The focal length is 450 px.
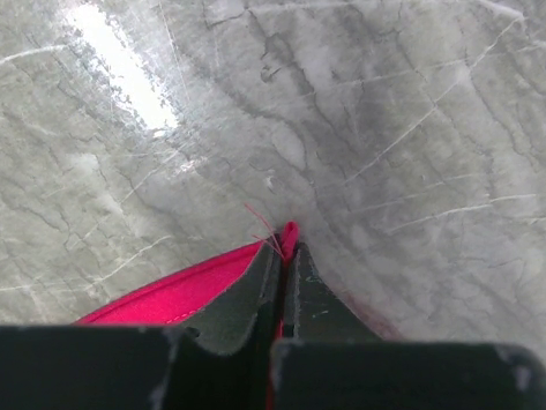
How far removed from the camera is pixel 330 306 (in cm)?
9.1

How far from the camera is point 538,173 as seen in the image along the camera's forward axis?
0.138m

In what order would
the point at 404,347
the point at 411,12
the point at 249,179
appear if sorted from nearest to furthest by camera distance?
the point at 404,347 < the point at 411,12 < the point at 249,179

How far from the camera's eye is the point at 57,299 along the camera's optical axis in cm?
16.6

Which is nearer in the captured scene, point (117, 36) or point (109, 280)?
point (117, 36)

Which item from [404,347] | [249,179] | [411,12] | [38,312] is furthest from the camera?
[38,312]

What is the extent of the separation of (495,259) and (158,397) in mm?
145

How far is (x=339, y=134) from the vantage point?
0.137m

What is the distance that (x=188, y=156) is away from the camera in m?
0.142

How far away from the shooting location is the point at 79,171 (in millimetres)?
146

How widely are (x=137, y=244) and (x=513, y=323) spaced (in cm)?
13.9

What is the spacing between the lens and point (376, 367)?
0.032m

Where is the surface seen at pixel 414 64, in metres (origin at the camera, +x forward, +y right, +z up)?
(0.127, 0.041, 0.041)

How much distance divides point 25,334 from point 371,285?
0.444ft

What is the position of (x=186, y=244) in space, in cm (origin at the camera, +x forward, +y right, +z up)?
(15.5, -2.9, -1.3)

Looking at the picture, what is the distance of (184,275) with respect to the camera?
0.159 m

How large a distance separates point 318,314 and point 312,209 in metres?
0.064

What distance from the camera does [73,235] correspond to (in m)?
0.155

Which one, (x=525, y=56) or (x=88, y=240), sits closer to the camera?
(x=525, y=56)

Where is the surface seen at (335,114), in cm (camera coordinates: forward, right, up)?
(13.4, 1.9, 2.7)

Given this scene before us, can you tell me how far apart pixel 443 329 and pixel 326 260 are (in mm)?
54

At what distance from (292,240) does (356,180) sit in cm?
2.8

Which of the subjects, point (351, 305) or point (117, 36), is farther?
point (351, 305)
